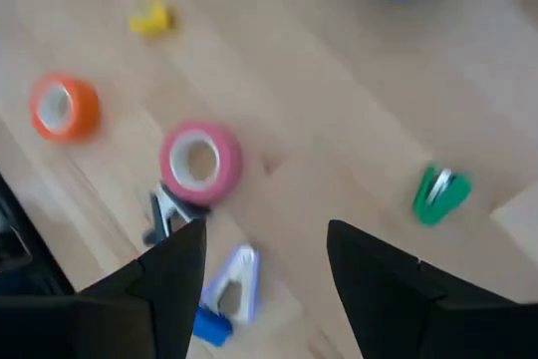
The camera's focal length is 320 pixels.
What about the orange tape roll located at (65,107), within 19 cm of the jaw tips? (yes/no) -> no
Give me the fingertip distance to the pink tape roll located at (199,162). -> 17.6 cm
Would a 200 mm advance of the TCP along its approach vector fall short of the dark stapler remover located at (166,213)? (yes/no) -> no
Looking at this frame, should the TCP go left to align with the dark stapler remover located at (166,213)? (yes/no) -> yes
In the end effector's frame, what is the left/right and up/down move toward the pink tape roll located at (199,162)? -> 4.5 cm left, 2.8 cm down
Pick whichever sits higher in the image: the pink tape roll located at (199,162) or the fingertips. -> the pink tape roll located at (199,162)
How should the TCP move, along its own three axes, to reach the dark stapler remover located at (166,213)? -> 7.1 cm left, 6.6 cm down, 14.6 cm forward
